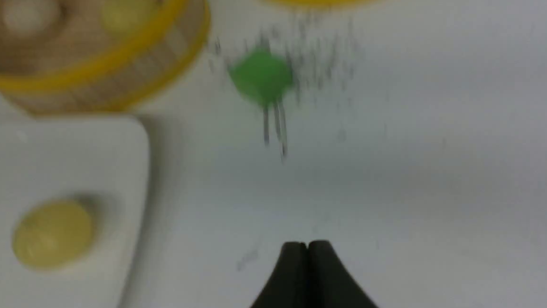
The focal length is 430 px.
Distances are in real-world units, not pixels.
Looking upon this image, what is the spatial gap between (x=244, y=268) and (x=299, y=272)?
23.4cm

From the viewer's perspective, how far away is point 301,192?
34.9 centimetres

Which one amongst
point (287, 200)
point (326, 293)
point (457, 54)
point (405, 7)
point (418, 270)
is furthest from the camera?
point (405, 7)

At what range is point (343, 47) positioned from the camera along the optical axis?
1.387ft

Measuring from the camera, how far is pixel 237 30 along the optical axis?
47.2cm

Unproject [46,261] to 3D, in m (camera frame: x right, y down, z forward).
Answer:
(-0.162, 0.077, 0.313)

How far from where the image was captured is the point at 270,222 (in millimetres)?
339

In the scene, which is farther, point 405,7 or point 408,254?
point 405,7

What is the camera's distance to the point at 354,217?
0.32 m

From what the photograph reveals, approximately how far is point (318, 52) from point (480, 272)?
24.9 centimetres

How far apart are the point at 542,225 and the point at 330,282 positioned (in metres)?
0.26

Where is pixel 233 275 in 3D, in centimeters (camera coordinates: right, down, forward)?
(-3.0, 9.0, 31.9)

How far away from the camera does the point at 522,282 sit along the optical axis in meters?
0.27

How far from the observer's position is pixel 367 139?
1.195ft

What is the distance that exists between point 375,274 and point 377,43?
0.743ft

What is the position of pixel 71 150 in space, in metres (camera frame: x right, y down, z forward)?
(-0.192, -0.003, 0.419)

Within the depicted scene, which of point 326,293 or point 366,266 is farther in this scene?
point 366,266

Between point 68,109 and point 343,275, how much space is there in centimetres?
40.7

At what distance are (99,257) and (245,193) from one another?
0.13m

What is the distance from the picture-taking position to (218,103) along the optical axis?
42.2 cm

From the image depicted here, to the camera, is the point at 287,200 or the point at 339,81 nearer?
the point at 287,200

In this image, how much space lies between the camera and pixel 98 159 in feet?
1.33

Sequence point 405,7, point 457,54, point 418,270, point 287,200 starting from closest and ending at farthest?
point 418,270, point 287,200, point 457,54, point 405,7
